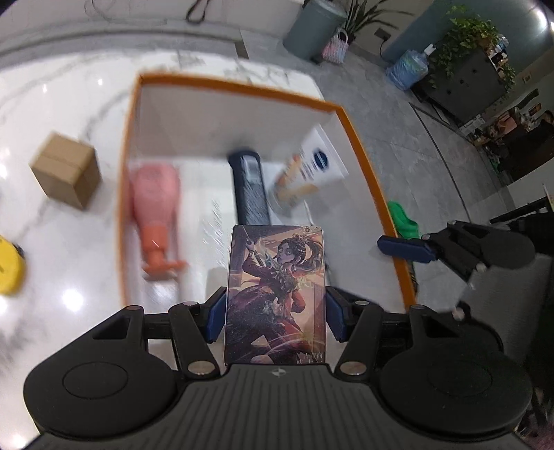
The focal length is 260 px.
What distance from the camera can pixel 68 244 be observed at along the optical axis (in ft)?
0.600

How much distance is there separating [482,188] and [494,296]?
280.2cm

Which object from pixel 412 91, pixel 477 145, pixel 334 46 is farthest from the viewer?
pixel 477 145

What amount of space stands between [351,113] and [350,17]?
0.821m

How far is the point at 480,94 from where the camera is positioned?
184.9 cm

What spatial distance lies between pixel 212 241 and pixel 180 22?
151.2cm

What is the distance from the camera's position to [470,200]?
1.695m

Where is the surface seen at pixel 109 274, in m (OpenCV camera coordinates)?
(-0.148, 0.038, 0.193)

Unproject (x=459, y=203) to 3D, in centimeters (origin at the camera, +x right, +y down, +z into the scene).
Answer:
(135.0, -20.6, 156.1)

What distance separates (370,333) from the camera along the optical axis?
76mm

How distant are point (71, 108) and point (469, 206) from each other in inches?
90.14

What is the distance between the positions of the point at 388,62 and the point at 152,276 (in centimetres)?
257.8

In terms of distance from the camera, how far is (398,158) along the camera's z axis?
1.316 metres

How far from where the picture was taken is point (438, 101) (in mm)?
2042

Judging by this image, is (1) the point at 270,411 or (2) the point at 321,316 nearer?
(1) the point at 270,411

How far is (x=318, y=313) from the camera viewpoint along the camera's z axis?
12.3 cm

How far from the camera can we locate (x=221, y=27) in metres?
1.149

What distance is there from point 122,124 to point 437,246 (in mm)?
358

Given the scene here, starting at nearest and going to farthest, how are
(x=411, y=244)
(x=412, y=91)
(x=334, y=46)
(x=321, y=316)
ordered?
(x=321, y=316)
(x=411, y=244)
(x=334, y=46)
(x=412, y=91)

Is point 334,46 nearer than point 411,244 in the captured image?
No

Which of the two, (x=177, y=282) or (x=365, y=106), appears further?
(x=365, y=106)

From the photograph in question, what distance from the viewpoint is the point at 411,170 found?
1344mm

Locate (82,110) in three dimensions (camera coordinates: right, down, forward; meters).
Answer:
(-0.244, -0.152, 0.231)
